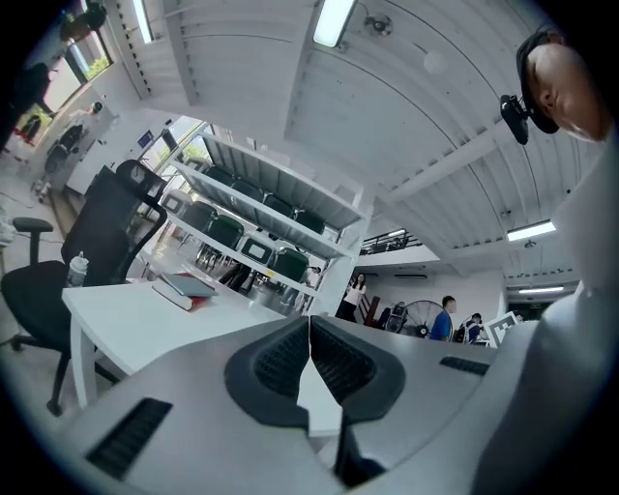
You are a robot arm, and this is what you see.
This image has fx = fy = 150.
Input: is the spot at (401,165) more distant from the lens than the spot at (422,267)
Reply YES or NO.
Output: NO
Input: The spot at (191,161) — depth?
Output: Around 1.18 metres.
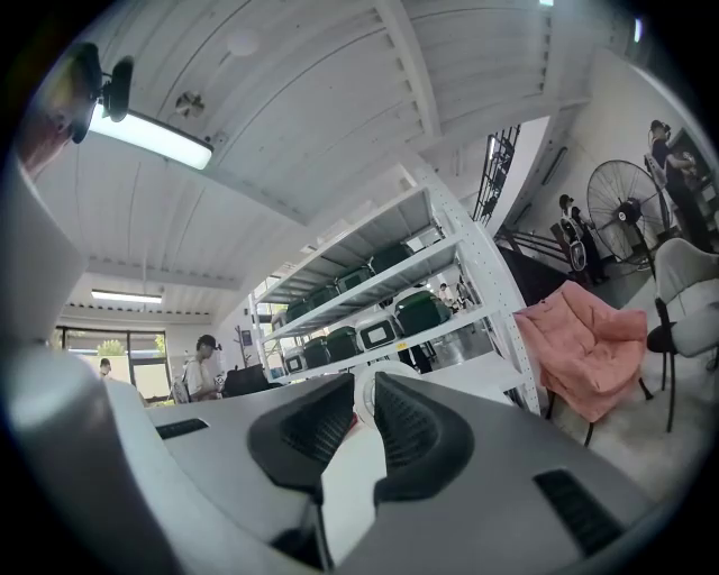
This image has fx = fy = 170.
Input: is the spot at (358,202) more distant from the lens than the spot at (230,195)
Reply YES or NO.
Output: YES
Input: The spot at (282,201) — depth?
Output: Around 1.99 metres.
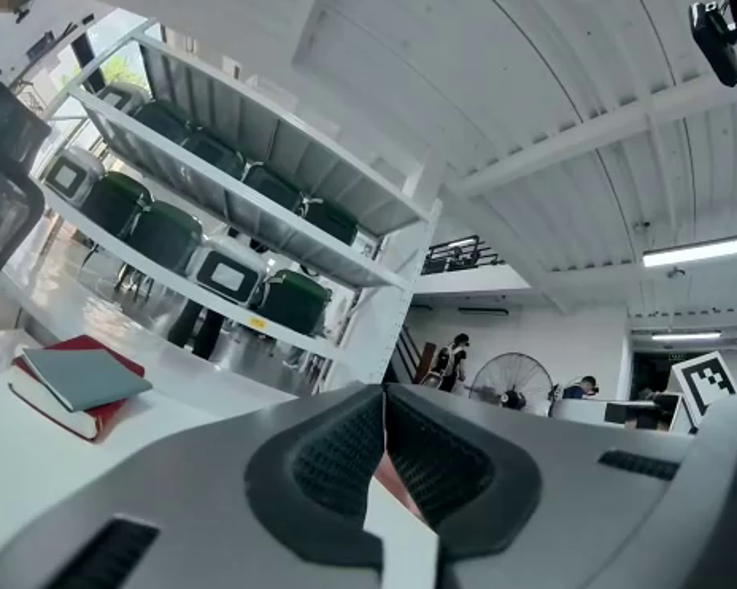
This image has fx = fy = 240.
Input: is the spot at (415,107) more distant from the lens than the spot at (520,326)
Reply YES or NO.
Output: NO
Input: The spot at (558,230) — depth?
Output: Around 2.35 metres.
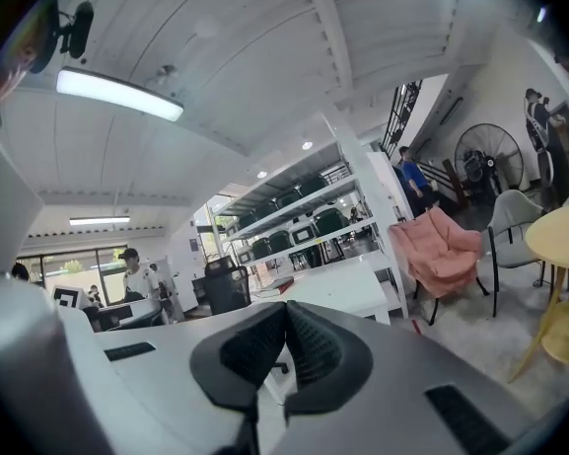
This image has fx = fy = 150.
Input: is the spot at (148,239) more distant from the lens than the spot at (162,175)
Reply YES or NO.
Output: YES
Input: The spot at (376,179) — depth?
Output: Around 1.61 metres.
